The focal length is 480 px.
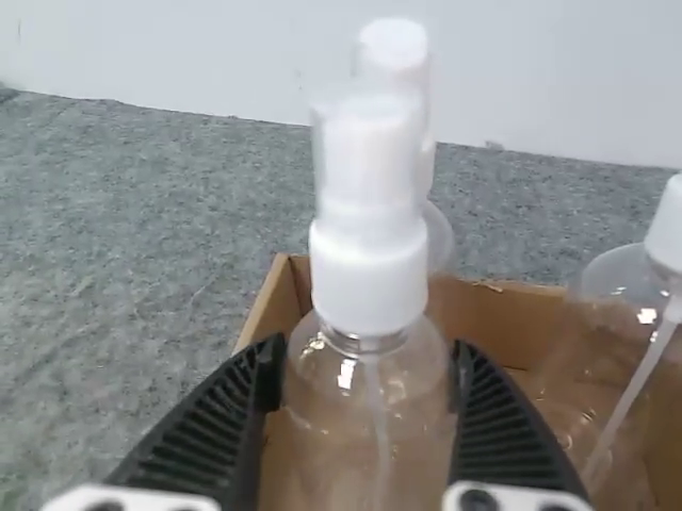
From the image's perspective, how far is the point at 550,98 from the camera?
1.323 ft

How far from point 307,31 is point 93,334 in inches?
11.58

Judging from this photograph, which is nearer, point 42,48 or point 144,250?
point 144,250

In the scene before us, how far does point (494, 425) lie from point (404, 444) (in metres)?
0.029

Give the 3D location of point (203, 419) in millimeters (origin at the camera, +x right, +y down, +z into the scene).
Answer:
(-29, 33, 96)

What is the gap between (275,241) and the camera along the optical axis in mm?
361

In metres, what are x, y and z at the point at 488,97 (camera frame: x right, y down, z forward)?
(0.120, -0.138, 0.417)

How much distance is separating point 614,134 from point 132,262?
0.397 metres

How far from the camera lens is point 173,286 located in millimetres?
327

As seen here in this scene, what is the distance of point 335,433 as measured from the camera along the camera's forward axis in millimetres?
118

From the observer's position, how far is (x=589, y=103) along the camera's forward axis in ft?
1.301

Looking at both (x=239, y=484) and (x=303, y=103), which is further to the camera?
(x=303, y=103)

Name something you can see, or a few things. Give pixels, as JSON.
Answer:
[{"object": "cardboard box", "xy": [501, 320]}, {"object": "capped bottle", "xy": [368, 257]}]

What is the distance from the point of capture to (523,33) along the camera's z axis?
14.75 inches

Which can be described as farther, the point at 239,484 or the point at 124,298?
the point at 124,298

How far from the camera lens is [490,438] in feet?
0.309

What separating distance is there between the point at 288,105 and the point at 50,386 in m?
0.313

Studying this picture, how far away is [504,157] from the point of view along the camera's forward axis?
43.2 centimetres
